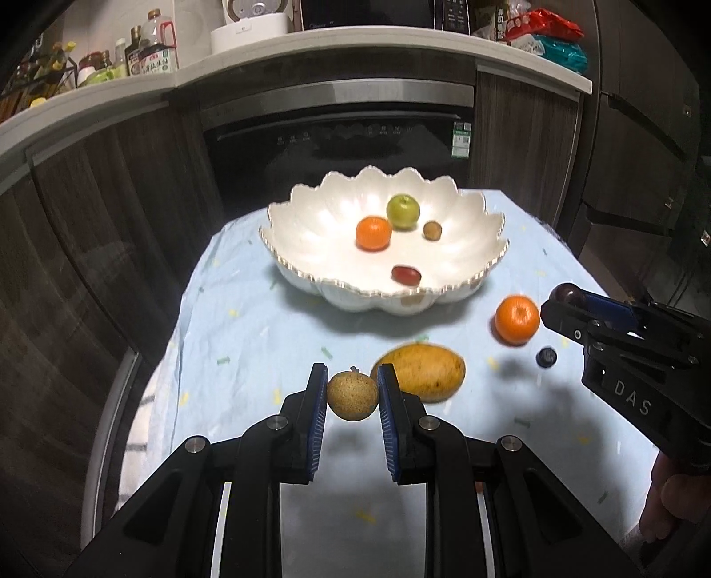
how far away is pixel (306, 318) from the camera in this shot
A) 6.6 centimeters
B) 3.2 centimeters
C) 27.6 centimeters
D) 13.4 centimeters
C
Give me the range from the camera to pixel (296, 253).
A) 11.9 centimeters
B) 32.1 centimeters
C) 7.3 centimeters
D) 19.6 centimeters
B
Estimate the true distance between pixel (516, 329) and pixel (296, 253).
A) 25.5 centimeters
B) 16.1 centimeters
A
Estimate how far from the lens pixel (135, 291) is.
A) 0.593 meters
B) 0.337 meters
B
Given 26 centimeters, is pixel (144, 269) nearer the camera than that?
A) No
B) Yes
A
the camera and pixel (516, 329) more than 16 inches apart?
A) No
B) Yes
A
